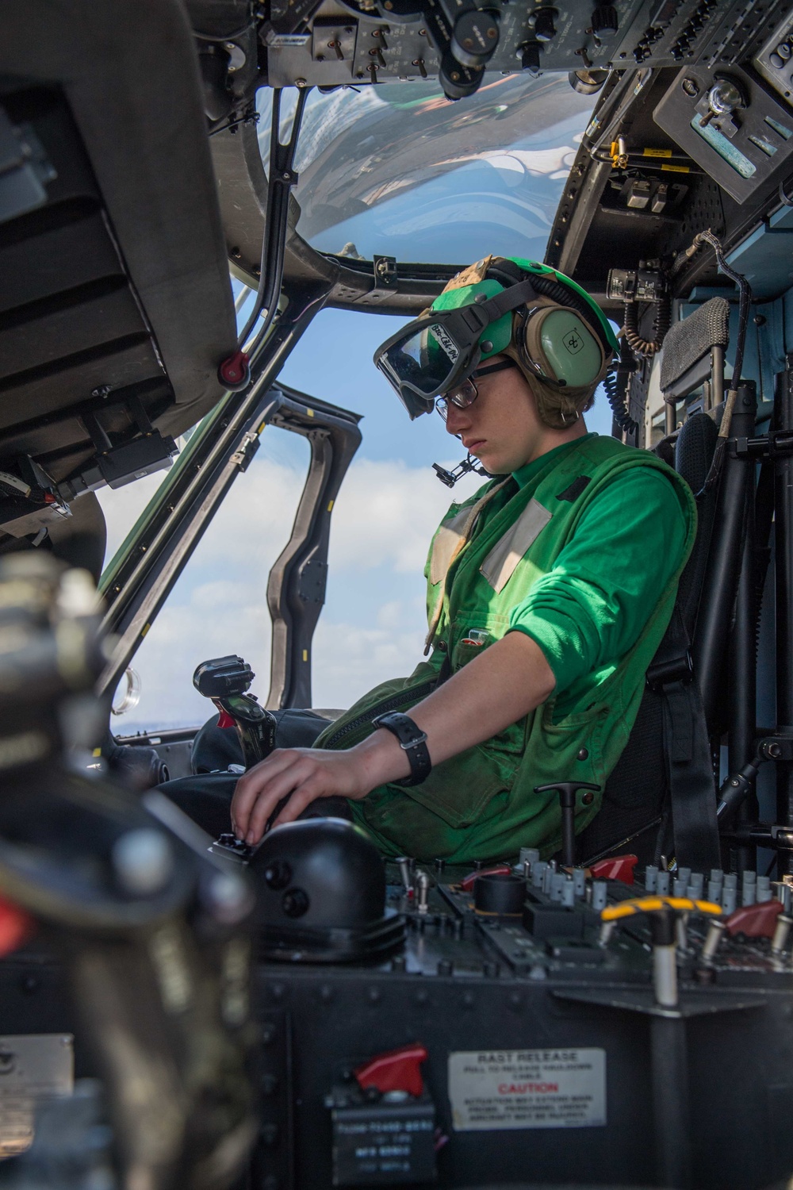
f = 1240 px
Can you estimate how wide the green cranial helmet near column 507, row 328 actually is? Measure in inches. roughly 8.2 in
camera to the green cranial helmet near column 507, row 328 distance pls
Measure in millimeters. roughly 1479 mm
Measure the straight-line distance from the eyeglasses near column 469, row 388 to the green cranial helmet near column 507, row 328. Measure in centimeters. roughly 8.6 cm
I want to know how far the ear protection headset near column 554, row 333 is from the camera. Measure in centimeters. roughly 144.7 cm
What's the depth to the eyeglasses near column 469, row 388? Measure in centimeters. roughly 150.9 cm
